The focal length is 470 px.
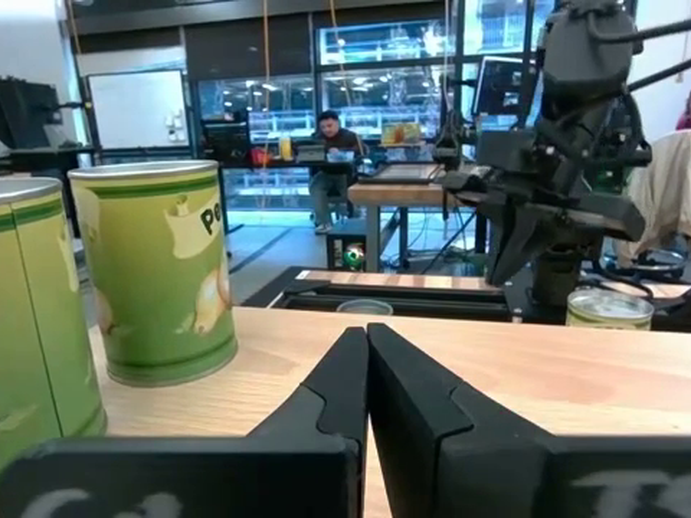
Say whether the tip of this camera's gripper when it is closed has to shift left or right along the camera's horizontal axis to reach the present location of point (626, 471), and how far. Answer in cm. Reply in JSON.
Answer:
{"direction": "right", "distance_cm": 1.8}

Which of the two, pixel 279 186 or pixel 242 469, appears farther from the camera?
pixel 279 186

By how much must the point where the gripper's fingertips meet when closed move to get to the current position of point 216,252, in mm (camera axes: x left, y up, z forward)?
(66, 23, 109)

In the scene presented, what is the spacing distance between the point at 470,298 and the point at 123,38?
15.965ft

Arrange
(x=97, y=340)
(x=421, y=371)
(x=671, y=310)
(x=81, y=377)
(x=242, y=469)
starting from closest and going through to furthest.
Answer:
(x=242, y=469) < (x=421, y=371) < (x=81, y=377) < (x=97, y=340) < (x=671, y=310)

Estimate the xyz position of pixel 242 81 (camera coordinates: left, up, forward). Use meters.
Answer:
(0.980, 1.682, 4.362)

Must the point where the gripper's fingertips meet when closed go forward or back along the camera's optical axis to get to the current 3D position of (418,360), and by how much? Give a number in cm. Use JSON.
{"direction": "back", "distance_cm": 2.6}

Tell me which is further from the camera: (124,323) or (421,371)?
(124,323)

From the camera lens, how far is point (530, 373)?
0.229 m

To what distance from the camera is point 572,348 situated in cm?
25.1

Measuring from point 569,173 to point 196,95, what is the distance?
459.5cm

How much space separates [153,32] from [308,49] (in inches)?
59.73

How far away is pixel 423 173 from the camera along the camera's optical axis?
2.111m

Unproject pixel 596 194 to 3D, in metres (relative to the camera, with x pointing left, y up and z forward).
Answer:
(-0.202, 0.052, 0.387)

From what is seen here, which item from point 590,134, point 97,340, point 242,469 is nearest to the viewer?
point 242,469

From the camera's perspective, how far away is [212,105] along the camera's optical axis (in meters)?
4.418

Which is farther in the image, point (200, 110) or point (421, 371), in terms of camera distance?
point (200, 110)

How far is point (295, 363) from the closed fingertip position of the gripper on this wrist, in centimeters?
13.7

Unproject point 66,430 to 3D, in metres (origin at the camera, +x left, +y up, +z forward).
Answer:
(0.101, -0.062, 0.161)

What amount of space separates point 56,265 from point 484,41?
4.347m

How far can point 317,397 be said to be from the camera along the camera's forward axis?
69 millimetres

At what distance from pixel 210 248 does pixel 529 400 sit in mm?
159

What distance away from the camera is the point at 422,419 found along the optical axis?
0.213ft

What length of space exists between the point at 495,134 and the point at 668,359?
0.231 metres

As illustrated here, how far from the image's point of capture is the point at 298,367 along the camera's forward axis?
23.3cm

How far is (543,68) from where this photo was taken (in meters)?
0.367

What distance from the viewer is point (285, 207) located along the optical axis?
14.117 ft
